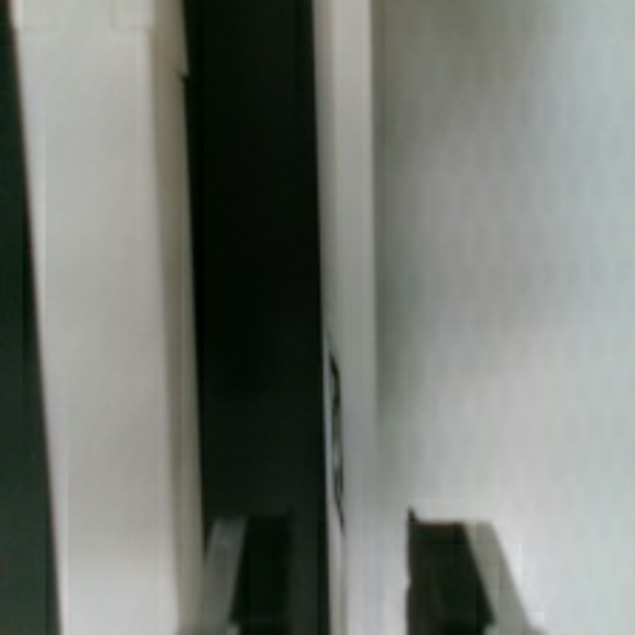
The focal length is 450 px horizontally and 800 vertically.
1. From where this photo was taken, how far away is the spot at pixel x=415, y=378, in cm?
11.3 centimeters
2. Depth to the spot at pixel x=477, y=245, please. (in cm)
11.2 centimeters
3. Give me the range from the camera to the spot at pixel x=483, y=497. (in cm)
11.8 centimeters
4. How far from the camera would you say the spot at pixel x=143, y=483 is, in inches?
3.2 inches
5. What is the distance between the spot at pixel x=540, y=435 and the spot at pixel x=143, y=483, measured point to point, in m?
0.097 meters
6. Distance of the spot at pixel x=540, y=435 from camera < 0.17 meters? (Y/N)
Y
